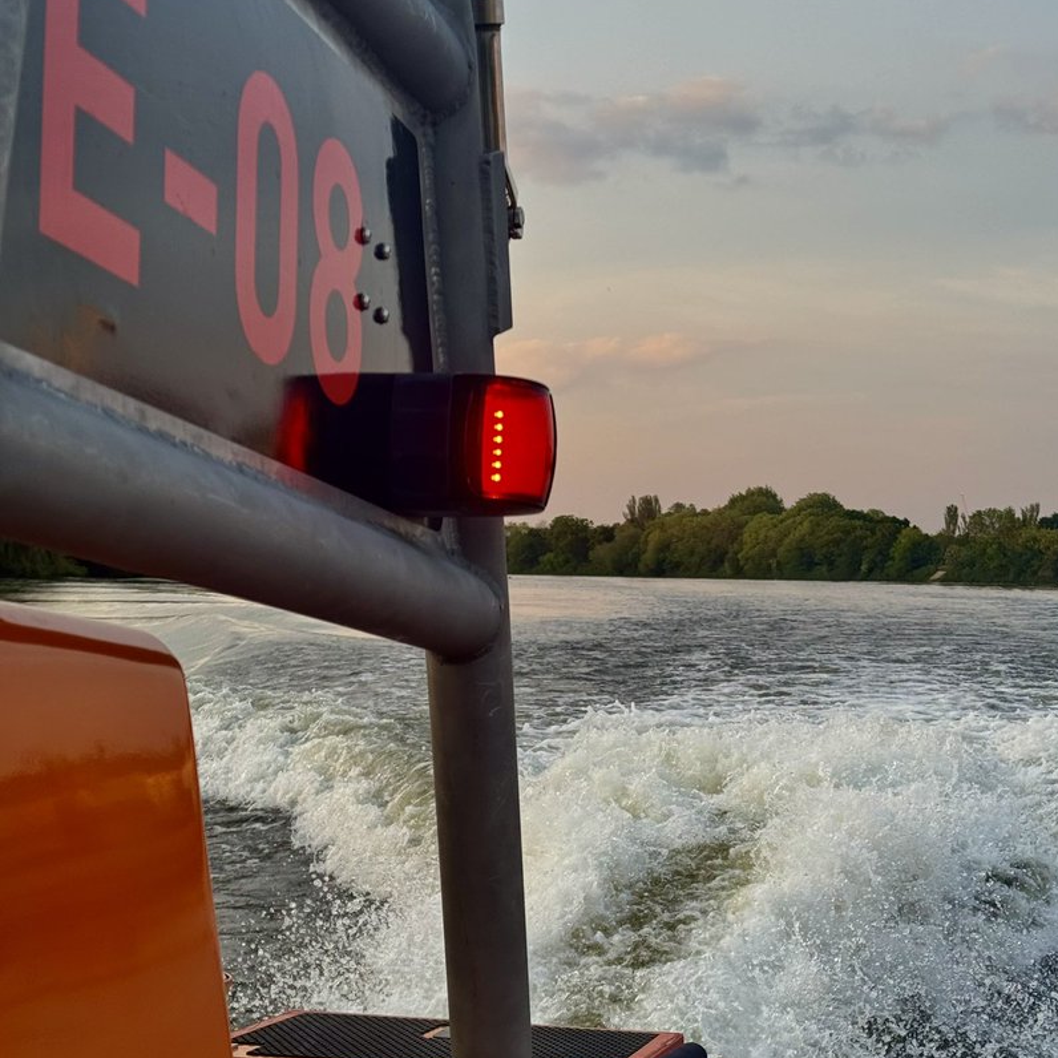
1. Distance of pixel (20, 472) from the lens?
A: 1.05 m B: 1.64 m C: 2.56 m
B
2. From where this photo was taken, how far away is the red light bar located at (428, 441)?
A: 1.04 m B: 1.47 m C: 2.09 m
C
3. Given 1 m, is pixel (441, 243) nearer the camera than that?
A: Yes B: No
B
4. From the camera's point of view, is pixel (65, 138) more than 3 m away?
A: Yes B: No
B
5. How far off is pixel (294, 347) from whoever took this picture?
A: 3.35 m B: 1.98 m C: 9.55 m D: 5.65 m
B
